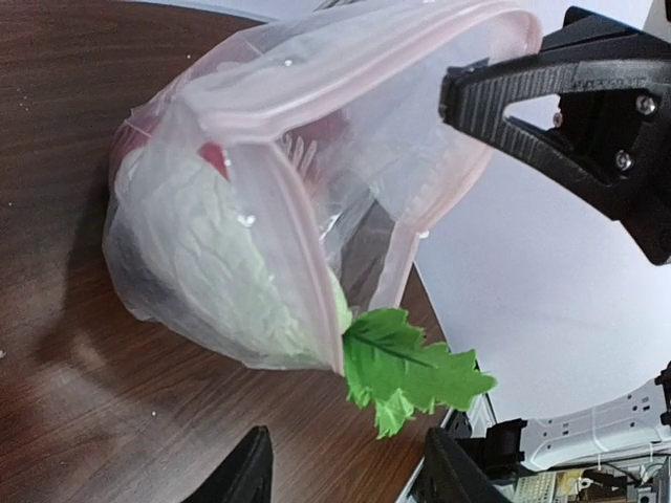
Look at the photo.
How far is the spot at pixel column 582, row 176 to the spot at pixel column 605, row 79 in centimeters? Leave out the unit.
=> 3.4
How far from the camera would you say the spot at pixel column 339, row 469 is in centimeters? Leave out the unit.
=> 33.3
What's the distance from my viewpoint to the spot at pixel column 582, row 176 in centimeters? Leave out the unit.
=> 9.5
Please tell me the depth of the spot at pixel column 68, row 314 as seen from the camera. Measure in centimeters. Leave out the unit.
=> 19.5
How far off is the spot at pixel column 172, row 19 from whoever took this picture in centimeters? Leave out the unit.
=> 33.0
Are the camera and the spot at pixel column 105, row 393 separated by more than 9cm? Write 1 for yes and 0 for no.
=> 1
